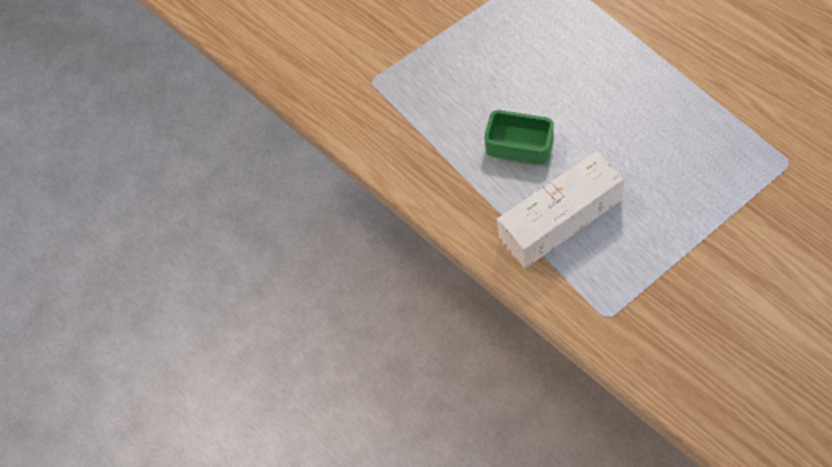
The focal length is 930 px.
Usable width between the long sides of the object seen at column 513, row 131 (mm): 40
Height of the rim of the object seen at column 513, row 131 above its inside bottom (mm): 24
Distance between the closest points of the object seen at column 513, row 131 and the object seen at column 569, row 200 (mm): 46
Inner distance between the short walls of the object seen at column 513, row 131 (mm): 69
